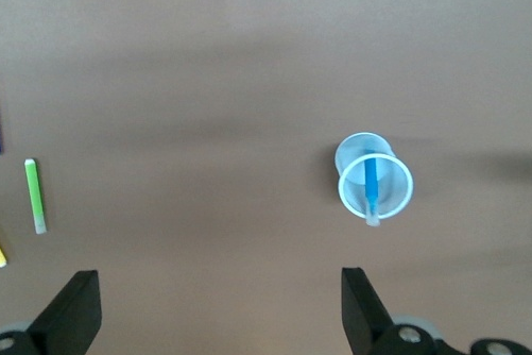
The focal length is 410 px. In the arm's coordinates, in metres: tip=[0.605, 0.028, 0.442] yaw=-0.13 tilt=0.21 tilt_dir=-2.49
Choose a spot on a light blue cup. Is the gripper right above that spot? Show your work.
Light blue cup: pixel (365, 154)
Where the gripper would land: (283, 88)
Offset right in the picture: about 0.108 m
Offset up in the picture: about -0.070 m
Picture right, in the arm's axes = (cos(yaw), sin(yaw)) = (cos(-0.13), sin(-0.13)) = (0.992, -0.130)
Picture up, in the arm's axes = (-sin(yaw), cos(yaw)) = (0.130, 0.992)
Move = offset right * picture right + offset up * picture up = 0.108 * (0.992, -0.130) + (-0.070) * (0.130, 0.992) = (0.098, -0.083) m
Goal = tip + move = (0.605, 0.028) + (0.098, -0.083) = (0.703, -0.055) m
Length of the move = sqrt(0.098^2 + (-0.083)^2) = 0.128 m
Lined up (within 0.02 m)? 0.128 >= 0.02, so no
